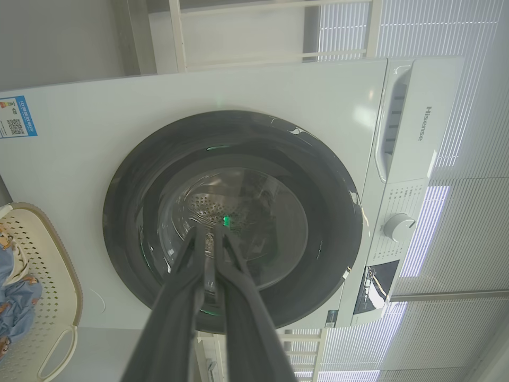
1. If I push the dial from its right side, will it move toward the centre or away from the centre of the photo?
toward the centre
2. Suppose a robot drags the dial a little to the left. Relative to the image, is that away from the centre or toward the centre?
toward the centre
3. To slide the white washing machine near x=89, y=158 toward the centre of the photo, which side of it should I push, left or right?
left
